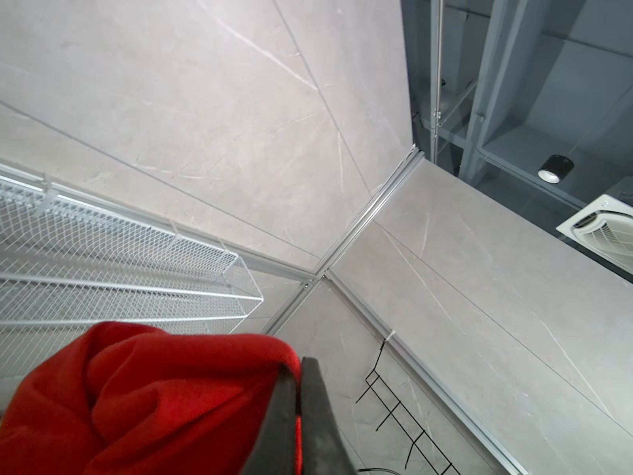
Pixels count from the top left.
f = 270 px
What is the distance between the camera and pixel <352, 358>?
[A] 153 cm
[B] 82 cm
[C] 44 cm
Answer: B
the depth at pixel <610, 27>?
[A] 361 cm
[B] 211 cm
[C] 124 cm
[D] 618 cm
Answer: B
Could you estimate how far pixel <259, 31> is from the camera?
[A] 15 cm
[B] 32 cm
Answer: B
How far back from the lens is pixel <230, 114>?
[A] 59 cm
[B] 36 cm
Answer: B
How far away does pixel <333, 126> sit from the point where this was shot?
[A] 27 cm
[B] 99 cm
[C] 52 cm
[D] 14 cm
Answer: C
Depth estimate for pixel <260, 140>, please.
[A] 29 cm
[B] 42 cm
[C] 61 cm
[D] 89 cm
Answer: B
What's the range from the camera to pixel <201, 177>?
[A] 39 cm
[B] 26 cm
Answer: A
